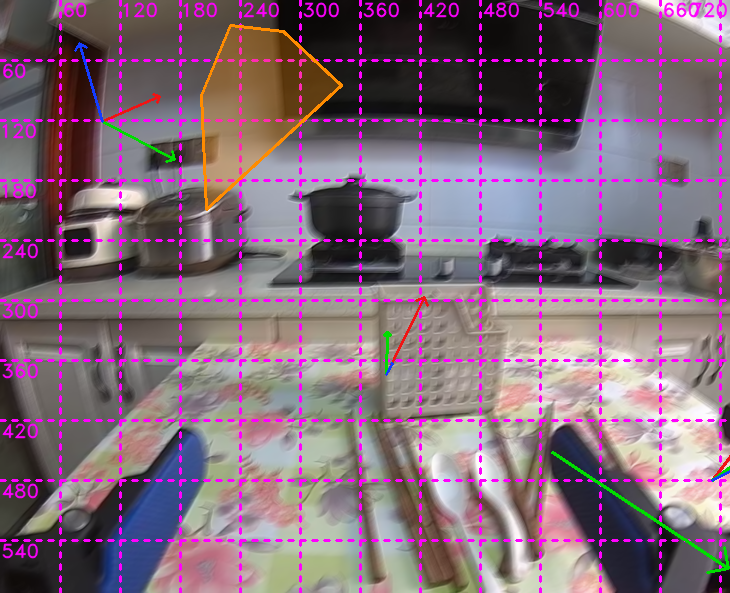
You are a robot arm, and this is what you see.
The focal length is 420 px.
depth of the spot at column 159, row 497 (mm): 84
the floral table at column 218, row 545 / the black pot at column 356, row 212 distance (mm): 760
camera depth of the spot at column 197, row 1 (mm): 945
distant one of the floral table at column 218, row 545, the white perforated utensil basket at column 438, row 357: white perforated utensil basket
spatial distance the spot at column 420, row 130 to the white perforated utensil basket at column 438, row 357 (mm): 884
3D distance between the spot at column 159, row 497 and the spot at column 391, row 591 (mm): 222
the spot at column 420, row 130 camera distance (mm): 1144
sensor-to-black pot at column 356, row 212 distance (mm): 919
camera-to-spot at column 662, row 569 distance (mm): 50
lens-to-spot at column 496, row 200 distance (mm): 1277
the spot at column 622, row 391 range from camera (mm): 511
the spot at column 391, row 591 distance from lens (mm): 231
